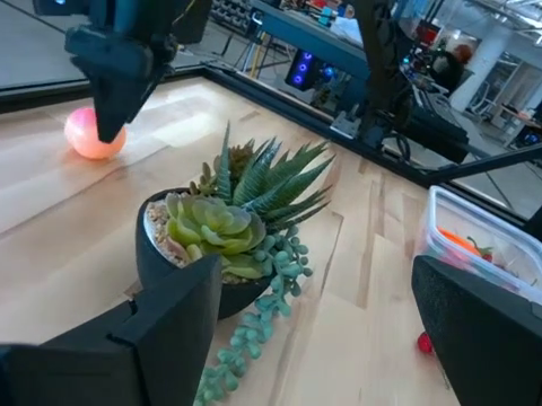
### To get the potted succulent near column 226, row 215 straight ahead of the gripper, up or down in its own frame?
Down.

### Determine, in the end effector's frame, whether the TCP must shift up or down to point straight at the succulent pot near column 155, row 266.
Down.

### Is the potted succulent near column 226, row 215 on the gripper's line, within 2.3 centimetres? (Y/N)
N.

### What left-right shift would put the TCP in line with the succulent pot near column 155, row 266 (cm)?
Left: 8.7 centimetres.

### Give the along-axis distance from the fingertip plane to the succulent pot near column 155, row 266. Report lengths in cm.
About 9.2 centimetres.

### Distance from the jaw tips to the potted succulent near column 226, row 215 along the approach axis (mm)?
About 113 millimetres.

